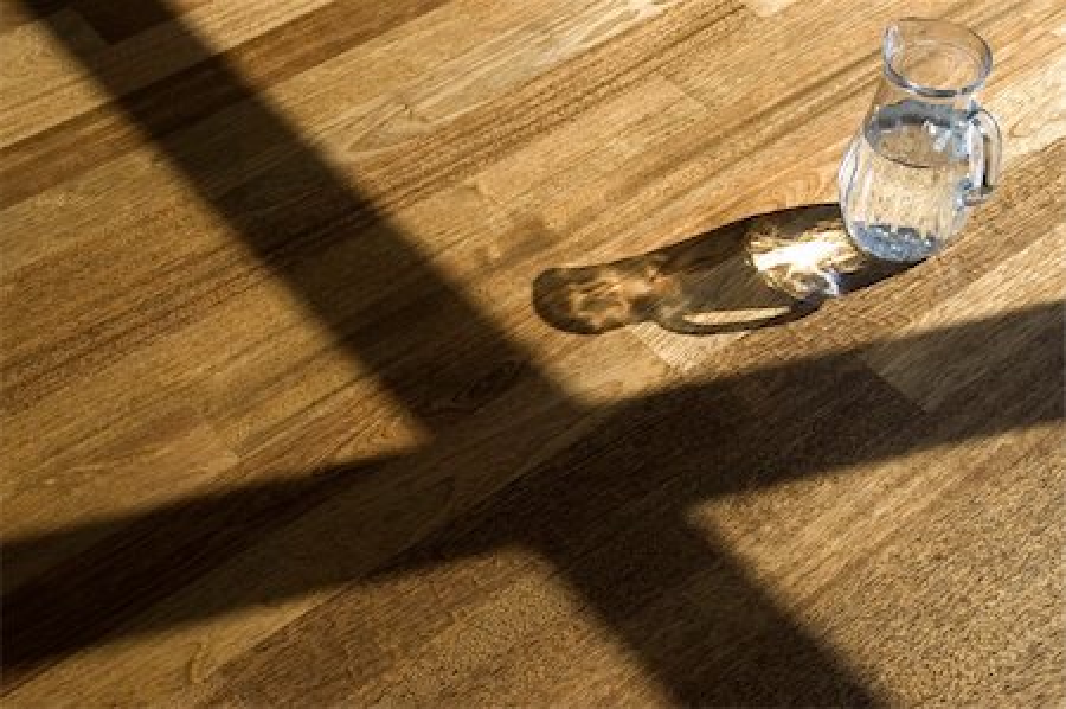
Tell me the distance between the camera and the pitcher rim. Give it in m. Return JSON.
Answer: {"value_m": 1.72}
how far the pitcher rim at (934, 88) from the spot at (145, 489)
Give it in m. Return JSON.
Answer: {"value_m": 0.66}
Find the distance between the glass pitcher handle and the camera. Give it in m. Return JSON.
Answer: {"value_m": 1.73}
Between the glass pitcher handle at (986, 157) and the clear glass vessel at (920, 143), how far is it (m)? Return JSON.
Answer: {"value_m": 0.06}
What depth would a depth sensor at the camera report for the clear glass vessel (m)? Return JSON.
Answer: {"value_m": 1.77}
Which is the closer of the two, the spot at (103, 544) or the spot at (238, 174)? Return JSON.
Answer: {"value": "spot at (103, 544)"}
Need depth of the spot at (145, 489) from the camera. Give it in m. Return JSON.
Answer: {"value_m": 1.66}
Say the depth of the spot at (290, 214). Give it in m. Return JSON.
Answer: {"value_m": 1.84}
